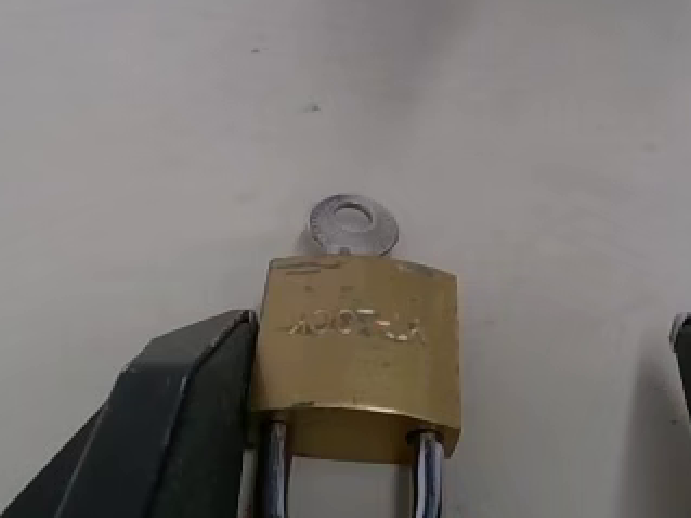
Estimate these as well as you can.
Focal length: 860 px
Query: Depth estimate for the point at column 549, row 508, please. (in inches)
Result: Depth: 3.5 in.
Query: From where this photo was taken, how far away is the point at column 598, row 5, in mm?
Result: Estimated at 145 mm.
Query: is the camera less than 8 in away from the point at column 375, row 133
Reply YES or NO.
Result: YES.
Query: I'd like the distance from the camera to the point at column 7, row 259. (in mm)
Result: It's about 107 mm away.
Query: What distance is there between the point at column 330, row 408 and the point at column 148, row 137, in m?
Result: About 0.056 m apart.
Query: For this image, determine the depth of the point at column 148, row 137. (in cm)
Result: It's 12.2 cm away.
